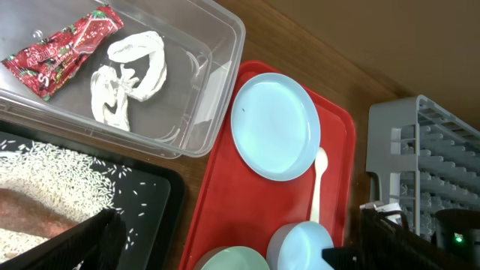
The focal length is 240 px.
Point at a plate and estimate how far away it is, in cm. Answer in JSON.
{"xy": [275, 122], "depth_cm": 42.9}
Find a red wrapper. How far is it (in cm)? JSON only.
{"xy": [46, 64], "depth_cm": 27.5}
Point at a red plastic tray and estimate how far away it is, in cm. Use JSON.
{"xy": [249, 205], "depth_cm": 38.5}
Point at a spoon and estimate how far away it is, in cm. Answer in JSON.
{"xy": [320, 160], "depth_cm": 46.1}
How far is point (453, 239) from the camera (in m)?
0.258
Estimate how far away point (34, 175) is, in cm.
26.5
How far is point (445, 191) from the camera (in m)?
0.592
